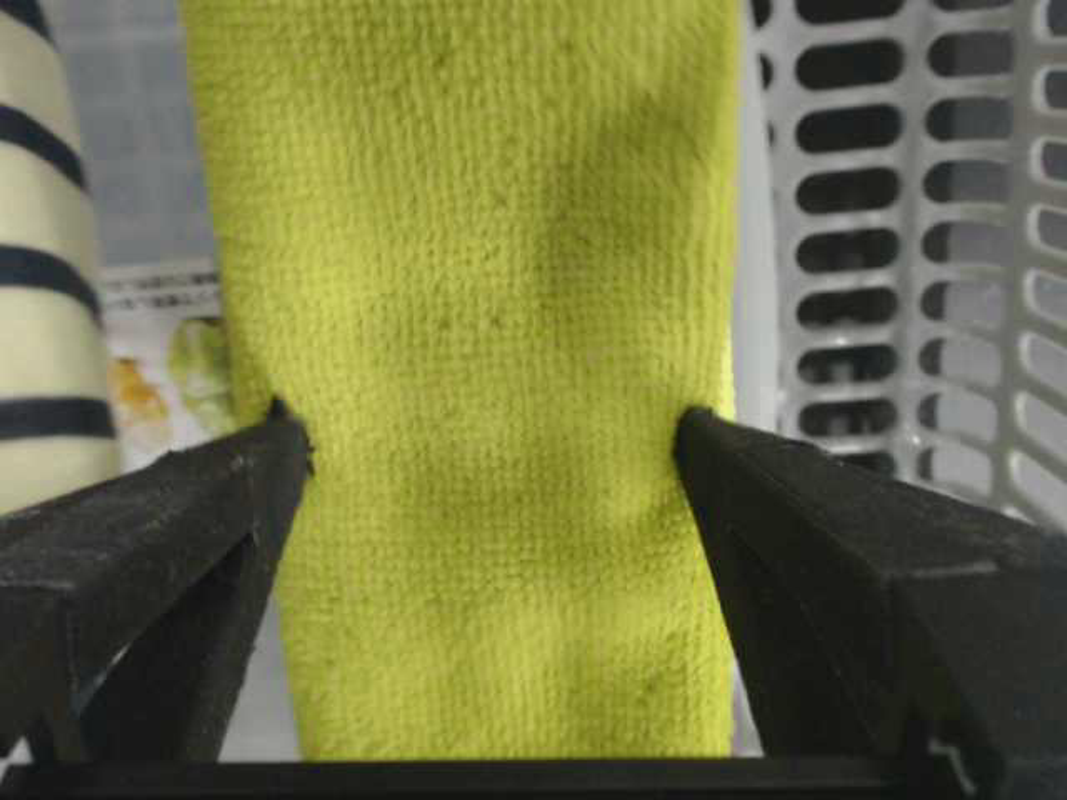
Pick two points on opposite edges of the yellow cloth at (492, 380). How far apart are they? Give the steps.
Physical size ≈ 7.4 cm
Edge pixels: (235, 380), (731, 380)
Size in the image = 731 - 235 = 496 px
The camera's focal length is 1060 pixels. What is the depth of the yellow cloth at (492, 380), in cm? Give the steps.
Distance = focal length * physical size / size in the image = 1060 * 7.4 / 496 = 15.8 cm
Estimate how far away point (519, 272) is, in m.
0.142
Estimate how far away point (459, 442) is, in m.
0.144
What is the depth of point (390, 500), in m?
0.147
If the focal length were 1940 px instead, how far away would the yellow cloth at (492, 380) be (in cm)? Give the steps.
Distance = focal length * physical size / size in the image = 1940 * 7.4 / 496 = 28.9 cm
